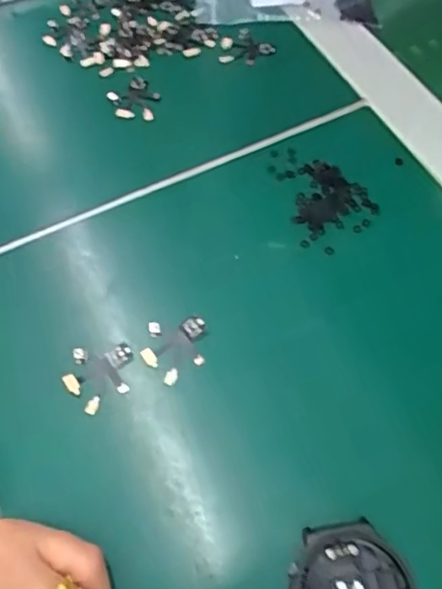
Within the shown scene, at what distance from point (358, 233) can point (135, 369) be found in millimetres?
145

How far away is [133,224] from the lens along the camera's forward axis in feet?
1.063

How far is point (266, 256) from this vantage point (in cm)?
31.2

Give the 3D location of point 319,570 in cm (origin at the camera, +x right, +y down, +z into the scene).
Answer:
(4.0, 11.2, 23.2)

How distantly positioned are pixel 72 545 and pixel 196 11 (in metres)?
0.368

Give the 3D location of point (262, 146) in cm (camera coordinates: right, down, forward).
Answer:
(2.6, -9.2, 35.1)

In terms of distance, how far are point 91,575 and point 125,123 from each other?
26.9 centimetres

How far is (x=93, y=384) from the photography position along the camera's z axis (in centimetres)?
27.4

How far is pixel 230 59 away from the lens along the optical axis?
0.395 metres

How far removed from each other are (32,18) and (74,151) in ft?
0.420

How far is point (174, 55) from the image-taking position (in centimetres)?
39.8

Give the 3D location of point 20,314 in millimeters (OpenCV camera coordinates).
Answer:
(-106, 10, 295)

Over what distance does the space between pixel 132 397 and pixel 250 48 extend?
26.4 cm

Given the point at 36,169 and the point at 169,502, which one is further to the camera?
the point at 36,169

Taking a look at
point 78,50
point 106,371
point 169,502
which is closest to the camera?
point 169,502

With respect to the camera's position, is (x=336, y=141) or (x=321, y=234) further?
(x=336, y=141)

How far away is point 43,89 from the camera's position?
40.2cm

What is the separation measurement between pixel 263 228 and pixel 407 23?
1.133 ft

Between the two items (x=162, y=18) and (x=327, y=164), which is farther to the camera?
(x=162, y=18)

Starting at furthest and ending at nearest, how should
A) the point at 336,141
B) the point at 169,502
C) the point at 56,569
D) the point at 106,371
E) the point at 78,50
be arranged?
the point at 78,50
the point at 336,141
the point at 106,371
the point at 169,502
the point at 56,569

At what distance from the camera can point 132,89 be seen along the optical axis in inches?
14.90

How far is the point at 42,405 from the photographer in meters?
0.269

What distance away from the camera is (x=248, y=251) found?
1.026ft
